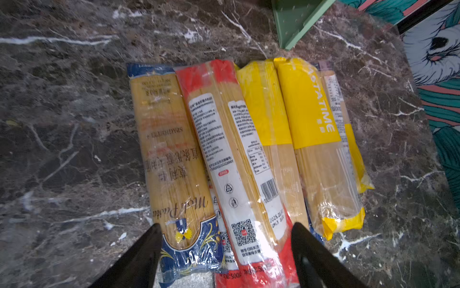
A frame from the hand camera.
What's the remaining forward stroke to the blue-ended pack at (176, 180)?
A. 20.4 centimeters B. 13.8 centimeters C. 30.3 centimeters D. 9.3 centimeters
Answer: D.
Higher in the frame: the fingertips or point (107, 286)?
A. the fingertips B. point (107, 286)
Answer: A.
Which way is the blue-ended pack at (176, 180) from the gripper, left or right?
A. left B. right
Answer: A.
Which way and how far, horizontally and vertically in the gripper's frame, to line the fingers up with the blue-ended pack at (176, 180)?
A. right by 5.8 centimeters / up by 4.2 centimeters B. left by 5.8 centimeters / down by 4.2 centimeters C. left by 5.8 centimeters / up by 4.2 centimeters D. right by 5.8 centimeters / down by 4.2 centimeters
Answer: B.
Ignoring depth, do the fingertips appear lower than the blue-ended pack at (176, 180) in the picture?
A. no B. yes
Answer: B.
